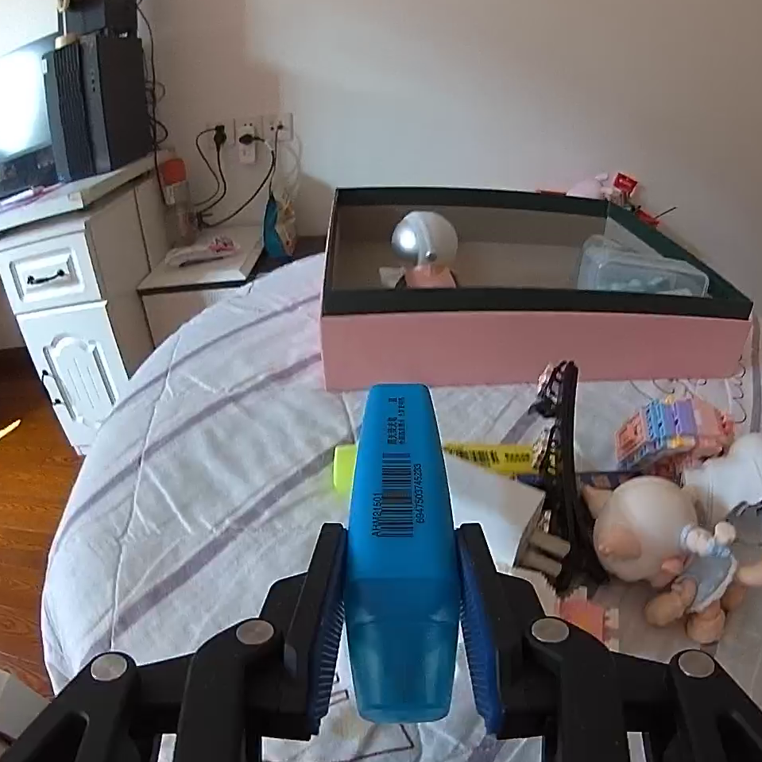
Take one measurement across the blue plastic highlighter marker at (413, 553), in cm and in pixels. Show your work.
True size ≈ 2.5 cm
Opposite edges: (346, 553), (456, 553)
Size in the image = 456 − 346 = 110 px
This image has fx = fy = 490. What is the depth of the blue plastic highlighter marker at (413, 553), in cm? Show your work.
Distance = focal length × true size / size in the image = 490 × 2.5 / 110 = 11.1 cm
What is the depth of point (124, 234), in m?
0.997
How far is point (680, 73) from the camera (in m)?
1.098
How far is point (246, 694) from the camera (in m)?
0.063
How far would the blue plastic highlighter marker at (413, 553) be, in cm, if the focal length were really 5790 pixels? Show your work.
Distance = focal length × true size / size in the image = 5790 × 2.5 / 110 = 131.6 cm
